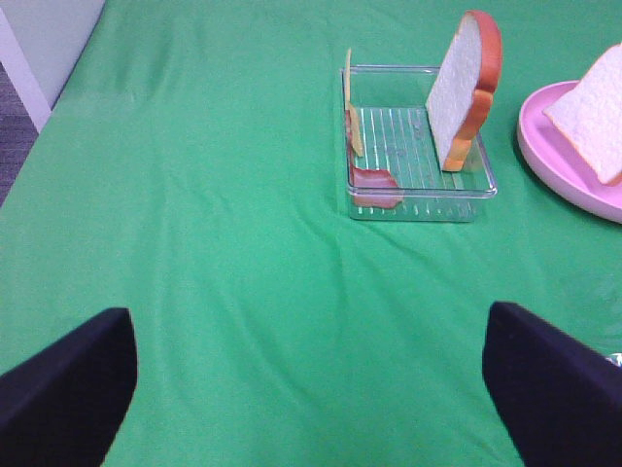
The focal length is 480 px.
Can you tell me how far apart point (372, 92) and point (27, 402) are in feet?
1.76

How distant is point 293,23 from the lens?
0.69 metres

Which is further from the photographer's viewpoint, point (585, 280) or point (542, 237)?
point (542, 237)

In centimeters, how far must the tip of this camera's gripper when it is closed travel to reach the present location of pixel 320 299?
28.9

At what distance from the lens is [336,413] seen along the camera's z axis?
13.69 inches

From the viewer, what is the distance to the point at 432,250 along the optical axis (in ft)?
1.45

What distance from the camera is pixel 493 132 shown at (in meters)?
0.55

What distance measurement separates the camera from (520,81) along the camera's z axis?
615 mm

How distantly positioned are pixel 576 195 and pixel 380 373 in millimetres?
261

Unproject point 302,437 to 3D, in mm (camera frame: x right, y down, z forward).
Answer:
(-4, 157, 337)

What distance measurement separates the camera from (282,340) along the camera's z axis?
38.2 cm

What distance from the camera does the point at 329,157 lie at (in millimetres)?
518

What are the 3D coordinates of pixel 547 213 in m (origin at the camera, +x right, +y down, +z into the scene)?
(0.234, 0.001, 0.475)

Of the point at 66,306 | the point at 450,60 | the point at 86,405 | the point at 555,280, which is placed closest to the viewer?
the point at 86,405

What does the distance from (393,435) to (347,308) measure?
3.99 inches

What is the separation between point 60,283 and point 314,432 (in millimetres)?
244

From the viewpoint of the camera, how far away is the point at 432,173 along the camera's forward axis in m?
0.50

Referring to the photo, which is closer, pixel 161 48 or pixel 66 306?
pixel 66 306

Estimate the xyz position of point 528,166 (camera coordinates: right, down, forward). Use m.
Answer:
(0.234, -0.048, 0.516)

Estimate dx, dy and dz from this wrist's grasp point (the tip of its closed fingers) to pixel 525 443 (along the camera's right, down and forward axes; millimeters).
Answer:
(46, 18, -17)

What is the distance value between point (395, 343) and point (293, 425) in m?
0.10

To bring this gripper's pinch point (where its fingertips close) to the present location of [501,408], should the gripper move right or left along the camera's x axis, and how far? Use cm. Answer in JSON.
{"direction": "right", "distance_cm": 4.5}

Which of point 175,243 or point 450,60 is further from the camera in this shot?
point 450,60

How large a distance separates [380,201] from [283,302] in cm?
13.3

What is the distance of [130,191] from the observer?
18.82 inches

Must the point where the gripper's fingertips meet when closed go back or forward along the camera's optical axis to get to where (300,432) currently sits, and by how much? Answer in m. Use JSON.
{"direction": "forward", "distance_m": 0.219}

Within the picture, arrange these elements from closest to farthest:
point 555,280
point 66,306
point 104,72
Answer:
1. point 66,306
2. point 555,280
3. point 104,72
